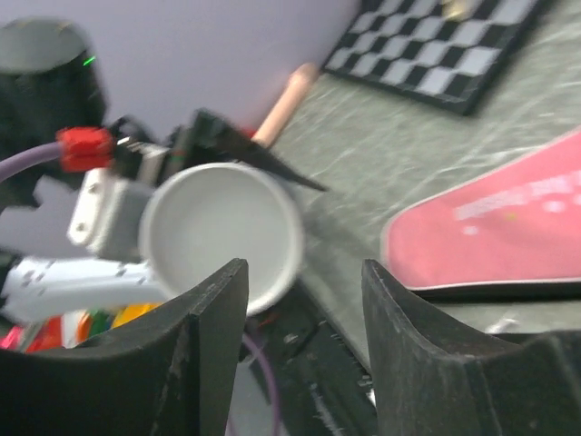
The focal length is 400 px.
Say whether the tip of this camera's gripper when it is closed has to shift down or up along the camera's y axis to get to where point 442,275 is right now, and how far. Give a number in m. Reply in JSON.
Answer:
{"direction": "down", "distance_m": 0.039}

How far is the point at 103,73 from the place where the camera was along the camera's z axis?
600 mm

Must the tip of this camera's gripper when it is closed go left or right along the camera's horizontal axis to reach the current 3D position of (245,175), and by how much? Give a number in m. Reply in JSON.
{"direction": "left", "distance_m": 0.023}

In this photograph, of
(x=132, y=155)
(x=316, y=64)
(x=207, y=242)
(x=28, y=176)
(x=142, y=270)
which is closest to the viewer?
(x=207, y=242)

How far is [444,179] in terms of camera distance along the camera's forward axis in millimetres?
445

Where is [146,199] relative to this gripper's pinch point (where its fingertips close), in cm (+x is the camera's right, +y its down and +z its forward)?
(-7.6, -2.7, 5.2)

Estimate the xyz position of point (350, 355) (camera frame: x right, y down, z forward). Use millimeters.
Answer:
(69, 155, 440)

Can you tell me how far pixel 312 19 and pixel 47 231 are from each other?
1.895ft

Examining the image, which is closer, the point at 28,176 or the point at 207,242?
the point at 207,242

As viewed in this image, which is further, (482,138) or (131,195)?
(482,138)

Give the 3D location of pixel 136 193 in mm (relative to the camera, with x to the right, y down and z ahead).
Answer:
(-75, -12, 198)

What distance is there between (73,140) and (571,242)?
0.367 m

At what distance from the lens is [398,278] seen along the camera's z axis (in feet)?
1.350

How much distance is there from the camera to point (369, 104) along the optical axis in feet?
1.909

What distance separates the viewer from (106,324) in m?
0.838

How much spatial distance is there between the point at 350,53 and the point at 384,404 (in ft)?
2.062

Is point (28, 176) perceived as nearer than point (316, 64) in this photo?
Yes

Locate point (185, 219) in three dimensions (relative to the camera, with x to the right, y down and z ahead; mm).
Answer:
(-45, 1, 173)

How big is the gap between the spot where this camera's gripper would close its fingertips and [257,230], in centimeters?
3.3

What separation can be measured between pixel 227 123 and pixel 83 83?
9.0 cm

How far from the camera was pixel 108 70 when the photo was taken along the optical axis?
23.70 inches

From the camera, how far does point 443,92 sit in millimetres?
468

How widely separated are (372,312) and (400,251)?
328 millimetres

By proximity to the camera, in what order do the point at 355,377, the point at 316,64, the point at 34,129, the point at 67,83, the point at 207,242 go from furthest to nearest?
1. the point at 316,64
2. the point at 355,377
3. the point at 34,129
4. the point at 67,83
5. the point at 207,242

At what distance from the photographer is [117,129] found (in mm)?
295

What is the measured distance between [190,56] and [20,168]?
51.7 cm

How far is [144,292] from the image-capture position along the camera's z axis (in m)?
0.459
